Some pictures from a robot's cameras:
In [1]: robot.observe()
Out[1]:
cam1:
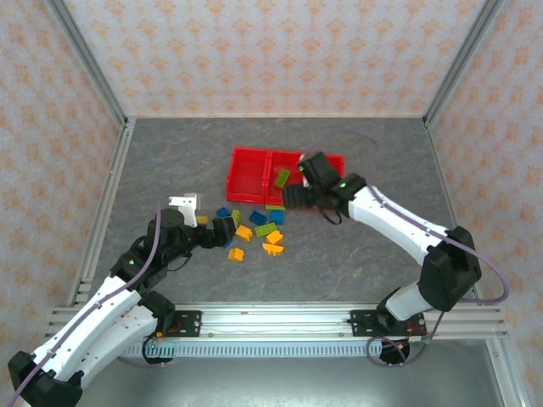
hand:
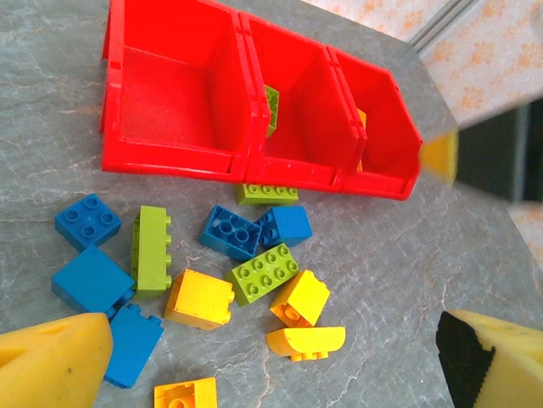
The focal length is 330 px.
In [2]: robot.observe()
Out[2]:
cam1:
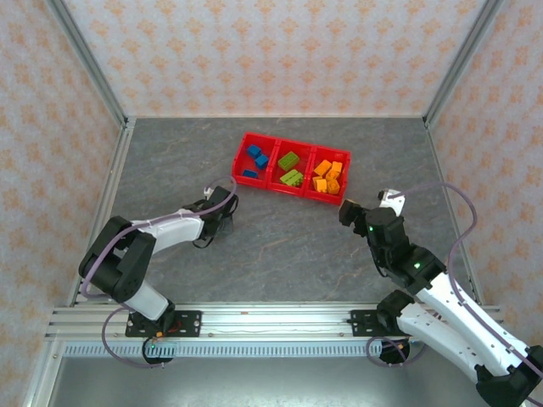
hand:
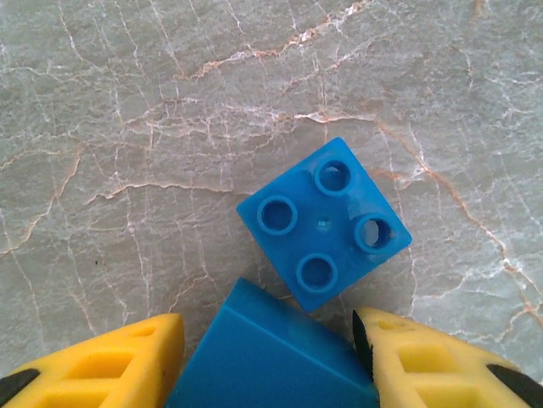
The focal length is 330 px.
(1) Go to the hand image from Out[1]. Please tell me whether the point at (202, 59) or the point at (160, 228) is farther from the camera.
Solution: The point at (202, 59) is further away.
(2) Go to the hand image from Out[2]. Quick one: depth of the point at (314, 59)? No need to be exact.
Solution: Estimated at 10 centimeters.
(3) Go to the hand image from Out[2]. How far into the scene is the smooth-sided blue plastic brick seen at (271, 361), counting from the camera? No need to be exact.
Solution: 7 centimeters.
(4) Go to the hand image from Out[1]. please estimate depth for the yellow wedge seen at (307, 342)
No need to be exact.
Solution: It's about 27 centimeters away.
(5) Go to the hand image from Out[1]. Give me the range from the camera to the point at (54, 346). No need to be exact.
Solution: Estimated at 7 centimeters.
